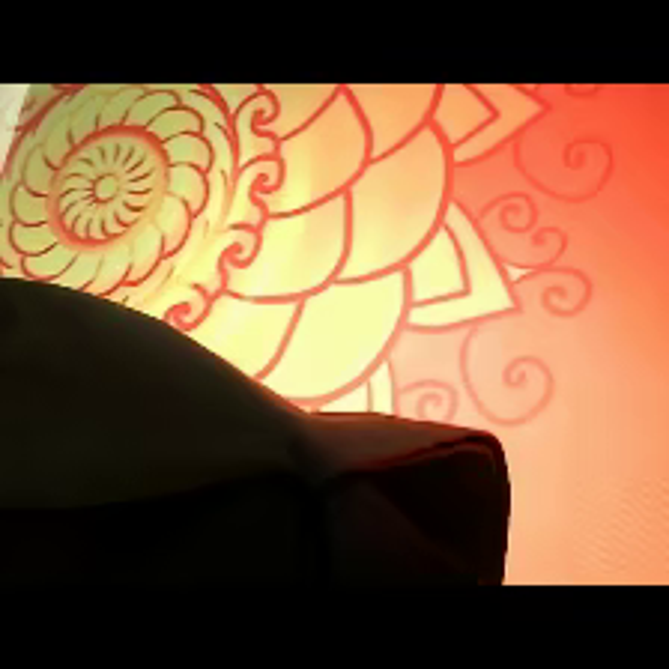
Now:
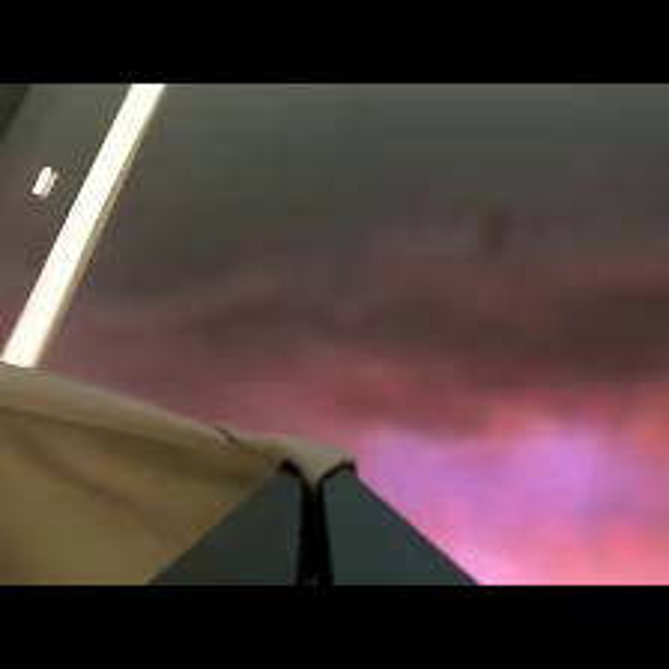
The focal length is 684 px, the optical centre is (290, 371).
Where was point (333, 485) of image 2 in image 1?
on the gripper
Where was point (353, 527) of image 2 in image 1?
on the gripper
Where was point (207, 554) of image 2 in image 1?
on the gripper
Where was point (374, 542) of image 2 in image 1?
on the gripper
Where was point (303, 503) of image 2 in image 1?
on the gripper
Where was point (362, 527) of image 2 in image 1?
on the gripper
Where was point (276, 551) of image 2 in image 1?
on the gripper
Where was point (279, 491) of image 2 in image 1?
on the gripper
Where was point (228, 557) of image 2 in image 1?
on the gripper
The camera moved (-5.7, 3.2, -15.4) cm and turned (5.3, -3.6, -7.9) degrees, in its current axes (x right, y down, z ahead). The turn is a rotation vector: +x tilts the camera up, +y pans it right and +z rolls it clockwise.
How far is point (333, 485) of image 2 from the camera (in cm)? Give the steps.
Match in image 1: it moves with the camera, so can't triangulate
Estimated depth ≈ 14.2 cm
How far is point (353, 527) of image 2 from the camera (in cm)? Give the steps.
Match in image 1: it moves with the camera, so can't triangulate
Estimated depth ≈ 12.2 cm
